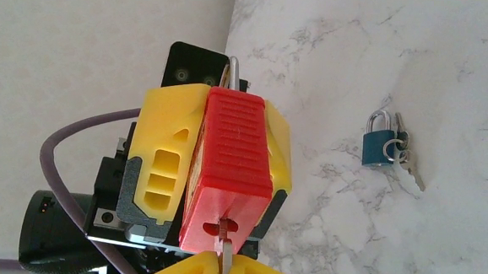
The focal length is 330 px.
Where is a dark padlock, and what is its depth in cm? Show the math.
Pixel: (374, 140)
Edges: (363, 137), (391, 139)
Apparent span = sqrt((391 - 363)^2 + (139 - 137)^2) = 28 px
Real span ≈ 2.2 cm
Depth = focal length * real span / apparent span = 330 * 2.2 / 28 = 25.9 cm
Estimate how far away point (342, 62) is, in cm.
31.4
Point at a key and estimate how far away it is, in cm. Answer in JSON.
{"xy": [408, 159], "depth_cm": 22.4}
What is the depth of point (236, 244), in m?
0.109
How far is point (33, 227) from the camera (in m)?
0.223
